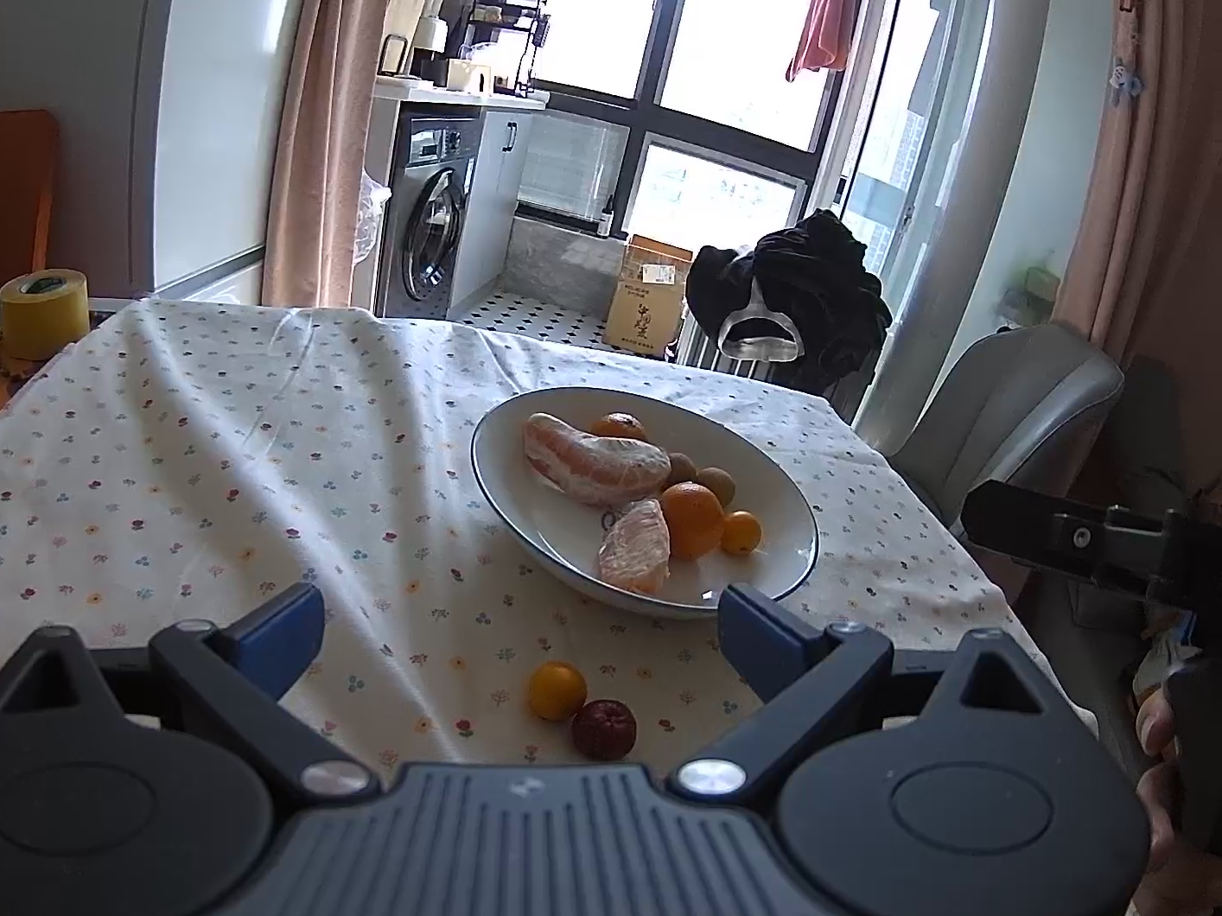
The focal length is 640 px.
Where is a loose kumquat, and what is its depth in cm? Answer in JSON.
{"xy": [556, 688], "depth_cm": 24.6}
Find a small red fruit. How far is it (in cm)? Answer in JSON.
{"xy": [605, 728], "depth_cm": 23.3}
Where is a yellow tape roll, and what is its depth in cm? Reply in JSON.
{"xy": [43, 315], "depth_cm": 38.8}
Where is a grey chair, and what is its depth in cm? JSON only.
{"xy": [1005, 414], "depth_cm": 98.3}
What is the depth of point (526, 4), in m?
2.38
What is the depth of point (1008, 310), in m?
1.10
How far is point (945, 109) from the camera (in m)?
1.21
